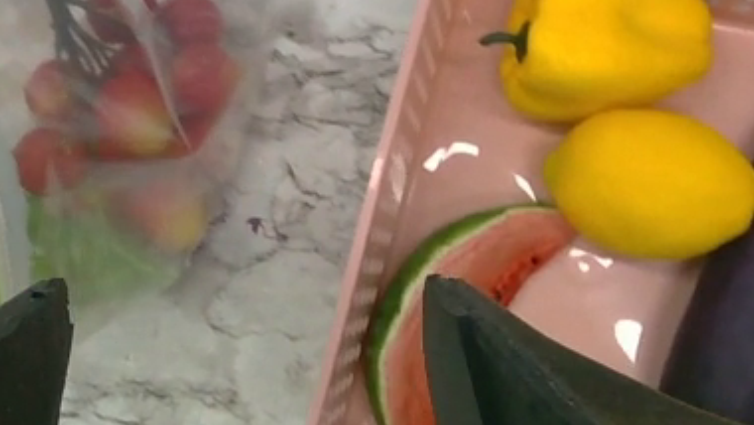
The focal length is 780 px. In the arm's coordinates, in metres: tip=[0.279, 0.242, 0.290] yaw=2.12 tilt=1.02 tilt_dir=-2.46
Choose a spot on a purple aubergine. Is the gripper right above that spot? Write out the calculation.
Purple aubergine: pixel (739, 350)
Going straight down, the gripper lands at: (380, 299)
Offset right in the image: about 0.155 m
Offset up in the image: about -0.025 m
Image right, in the arm's axes = (cos(yaw), sin(yaw)) = (cos(2.12), sin(2.12)) = (-0.522, 0.853)
Image up, in the arm's axes = (-sin(yaw), cos(yaw)) = (-0.853, -0.522)
Move = offset right * image right + offset up * image up = 0.155 * (-0.522, 0.853) + (-0.025) * (-0.853, -0.522) = (-0.060, 0.145) m
Target = tip + move = (0.279, 0.242) + (-0.060, 0.145) = (0.219, 0.387) m
Distance to move = sqrt((-0.060)^2 + 0.145^2) = 0.157 m
Lined up (within 0.02 m)? 0.157 >= 0.02, so no
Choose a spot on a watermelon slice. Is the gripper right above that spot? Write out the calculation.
Watermelon slice: pixel (493, 249)
Going straight down, the gripper lands at: (380, 299)
Offset right in the image: about 0.055 m
Offset up in the image: about 0.024 m
Image right, in the arm's axes = (cos(yaw), sin(yaw)) = (cos(2.12), sin(2.12)) = (-0.522, 0.853)
Image up, in the arm's axes = (-sin(yaw), cos(yaw)) = (-0.853, -0.522)
Move = offset right * image right + offset up * image up = 0.055 * (-0.522, 0.853) + 0.024 * (-0.853, -0.522) = (-0.049, 0.034) m
Target = tip + move = (0.279, 0.242) + (-0.049, 0.034) = (0.230, 0.276) m
Distance to move = sqrt((-0.049)^2 + 0.034^2) = 0.060 m
Lined up (within 0.02 m)? 0.060 >= 0.02, so no
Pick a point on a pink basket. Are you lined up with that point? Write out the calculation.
Pink basket: pixel (457, 155)
Going straight down, the gripper lands at: (380, 299)
Offset right in the image: about 0.040 m
Offset up in the image: about 0.074 m
Image right, in the arm's axes = (cos(yaw), sin(yaw)) = (cos(2.12), sin(2.12)) = (-0.522, 0.853)
Image up, in the arm's axes = (-sin(yaw), cos(yaw)) = (-0.853, -0.522)
Move = offset right * image right + offset up * image up = 0.040 * (-0.522, 0.853) + 0.074 * (-0.853, -0.522) = (-0.084, -0.005) m
Target = tip + move = (0.279, 0.242) + (-0.084, -0.005) = (0.195, 0.237) m
Distance to move = sqrt((-0.084)^2 + (-0.005)^2) = 0.084 m
Lined up (within 0.02 m)? 0.084 >= 0.02, so no
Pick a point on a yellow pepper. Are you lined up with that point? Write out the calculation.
Yellow pepper: pixel (606, 32)
Going straight down, the gripper lands at: (380, 299)
Offset right in the image: about 0.106 m
Offset up in the image: about 0.113 m
Image right, in the arm's axes = (cos(yaw), sin(yaw)) = (cos(2.12), sin(2.12)) = (-0.522, 0.853)
Image up, in the arm's axes = (-sin(yaw), cos(yaw)) = (-0.853, -0.522)
Move = offset right * image right + offset up * image up = 0.106 * (-0.522, 0.853) + 0.113 * (-0.853, -0.522) = (-0.152, 0.031) m
Target = tip + move = (0.279, 0.242) + (-0.152, 0.031) = (0.127, 0.273) m
Distance to move = sqrt((-0.152)^2 + 0.031^2) = 0.155 m
Lined up (within 0.02 m)? 0.155 >= 0.02, so no
